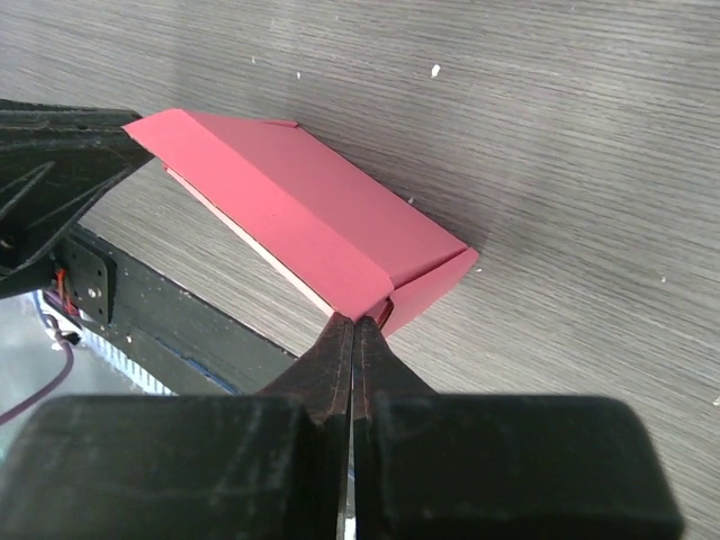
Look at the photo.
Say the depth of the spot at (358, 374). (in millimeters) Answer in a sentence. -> The spot at (358, 374) has a depth from the camera of 92 mm.
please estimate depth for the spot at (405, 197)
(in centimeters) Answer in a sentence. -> The z-distance from the camera to the spot at (405, 197) is 22.7 cm.
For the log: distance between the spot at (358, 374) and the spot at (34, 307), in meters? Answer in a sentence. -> Taking depth into account, the spot at (358, 374) and the spot at (34, 307) are 0.542 m apart.
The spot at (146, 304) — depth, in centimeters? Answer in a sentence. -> The camera is separated from the spot at (146, 304) by 37.4 cm.
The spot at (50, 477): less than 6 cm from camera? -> Yes
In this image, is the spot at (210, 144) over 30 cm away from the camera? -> No
